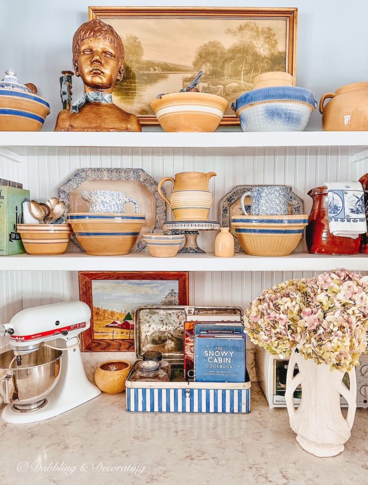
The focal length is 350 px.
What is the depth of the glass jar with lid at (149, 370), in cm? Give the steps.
Edge pixels: (129, 377), (169, 377)
Real size ≈ 11.8 cm
Apparent size = 169 - 129 = 40 px
Distance from the camera = focal length * real size / apparent size = 350 * 11.8 / 40 = 103.2 cm
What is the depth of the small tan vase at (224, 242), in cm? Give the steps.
Edge pixels: (224, 227), (224, 257)
Real size ≈ 8.7 cm
Apparent size = 257 - 227 = 30 px
Distance from the camera = focal length * real size / apparent size = 350 * 8.7 / 30 = 101.5 cm
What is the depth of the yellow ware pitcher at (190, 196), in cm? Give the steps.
Edge pixels: (159, 194), (212, 194)
Real size ≈ 15.6 cm
Apparent size = 212 - 159 = 53 px
Distance from the camera = focal length * real size / apparent size = 350 * 15.6 / 53 = 103.0 cm
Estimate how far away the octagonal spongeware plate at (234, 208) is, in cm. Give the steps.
Edge pixels: (224, 227), (289, 186)
Real size ≈ 25.7 cm
Apparent size = sqrt((289 - 224)^2 + (227 - 186)^2) = 77 px
Distance from the camera = focal length * real size / apparent size = 350 * 25.7 / 77 = 116.8 cm
